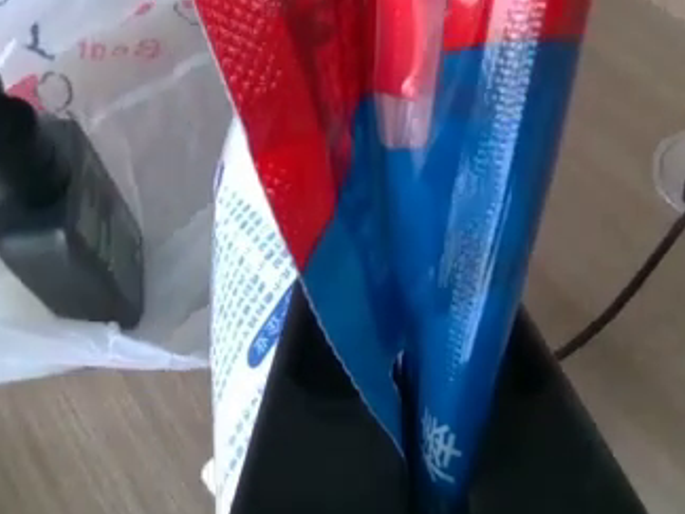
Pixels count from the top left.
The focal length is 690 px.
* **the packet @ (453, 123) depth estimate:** 5.9 cm
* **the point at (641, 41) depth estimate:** 41.8 cm
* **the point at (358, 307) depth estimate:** 6.6 cm
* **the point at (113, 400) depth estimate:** 33.5 cm
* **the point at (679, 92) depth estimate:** 39.7 cm
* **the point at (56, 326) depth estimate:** 29.4 cm
